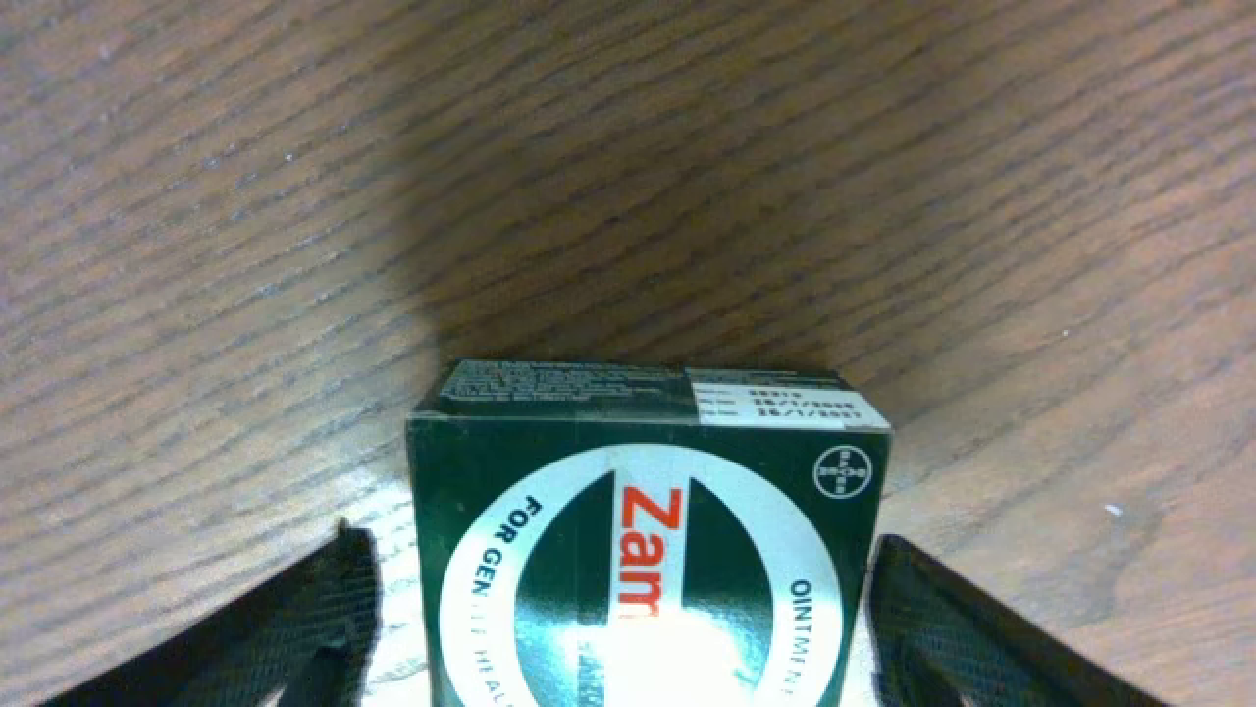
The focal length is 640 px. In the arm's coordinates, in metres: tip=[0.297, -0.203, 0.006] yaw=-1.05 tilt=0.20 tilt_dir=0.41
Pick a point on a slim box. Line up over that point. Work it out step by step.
Slim box: pixel (648, 499)
Where the gripper would land: (620, 584)
Gap right in the image ≈ 0.003 m
Gap up in the image ≈ 0.021 m
Image right, in the arm's axes = (cos(yaw), sin(yaw)) = (cos(-1.05), sin(-1.05)) = (0.498, -0.867)
Image up, in the arm's axes = (-sin(yaw), cos(yaw)) = (0.867, 0.498)
Move = gap right · image right + gap up · image up = 0.003 · (0.498, -0.867) + 0.021 · (0.867, 0.498) = (0.020, 0.008) m
Target = tip + move = (0.297, -0.203) + (0.020, 0.008) = (0.317, -0.195) m
Distance to move = √(0.020² + 0.008²) = 0.022 m
Already lined up (within 0.02 m)? 0.022 ≥ 0.02, so no
